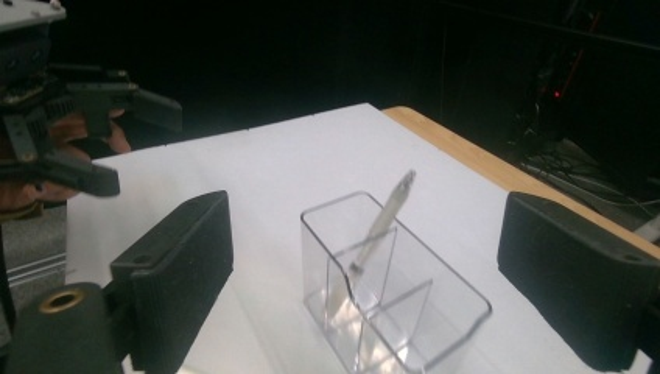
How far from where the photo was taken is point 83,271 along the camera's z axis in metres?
0.323

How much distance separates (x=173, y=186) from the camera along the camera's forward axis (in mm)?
436

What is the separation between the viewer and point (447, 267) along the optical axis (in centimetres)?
21.7

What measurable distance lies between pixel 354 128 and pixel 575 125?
6.013 feet

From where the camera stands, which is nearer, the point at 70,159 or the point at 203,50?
the point at 70,159

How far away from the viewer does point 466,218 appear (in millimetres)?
413

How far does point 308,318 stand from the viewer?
0.296m

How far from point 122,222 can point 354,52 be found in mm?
863

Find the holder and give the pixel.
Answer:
[389, 296]

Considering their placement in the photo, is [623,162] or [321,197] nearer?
[321,197]

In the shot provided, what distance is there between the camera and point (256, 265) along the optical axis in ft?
1.113

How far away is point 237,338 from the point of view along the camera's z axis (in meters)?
0.277

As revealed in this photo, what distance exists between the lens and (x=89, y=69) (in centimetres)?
27.7

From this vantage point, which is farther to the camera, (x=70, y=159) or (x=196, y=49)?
(x=196, y=49)

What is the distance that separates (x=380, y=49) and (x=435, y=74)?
44.4 centimetres

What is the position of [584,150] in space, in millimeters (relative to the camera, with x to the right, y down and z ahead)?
(1407, -201, 1854)

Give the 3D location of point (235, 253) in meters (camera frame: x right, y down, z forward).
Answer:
(-0.097, 0.069, 0.351)

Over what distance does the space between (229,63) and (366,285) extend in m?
0.654
